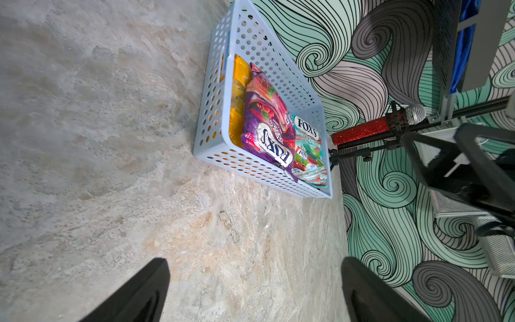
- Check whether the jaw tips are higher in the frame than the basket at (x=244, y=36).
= no
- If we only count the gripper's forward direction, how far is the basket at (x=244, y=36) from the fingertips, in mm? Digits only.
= 360
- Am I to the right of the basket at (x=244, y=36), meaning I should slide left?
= yes
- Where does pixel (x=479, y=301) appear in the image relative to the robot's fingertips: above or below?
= below
